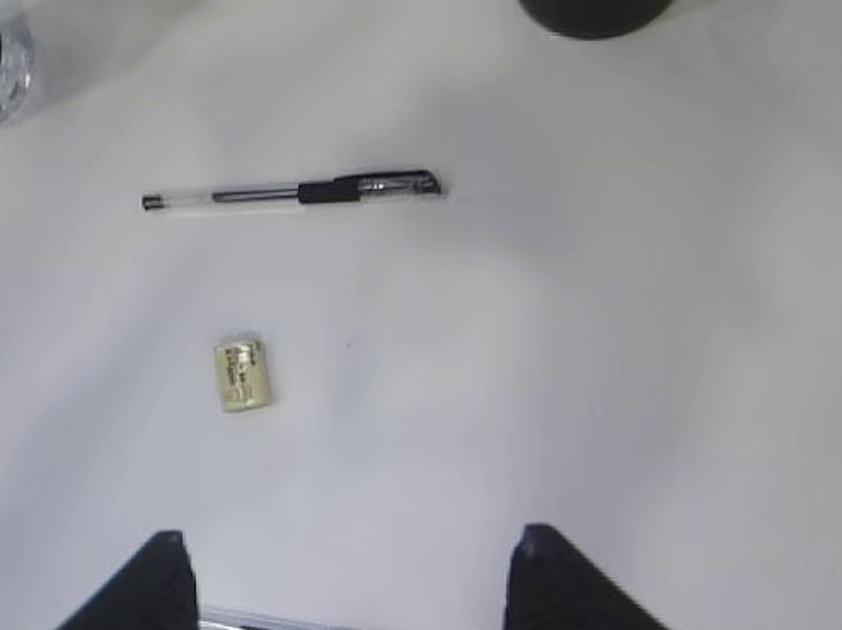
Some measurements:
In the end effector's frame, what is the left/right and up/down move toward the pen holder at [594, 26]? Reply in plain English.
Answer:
To line the gripper up with the pen holder at [594, 26] in its own frame, it should move 115 mm right and 60 mm up.
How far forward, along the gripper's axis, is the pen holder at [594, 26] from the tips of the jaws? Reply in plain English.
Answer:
For the fingertips to be even with the pen holder at [594, 26], the arm must advance 297 mm.
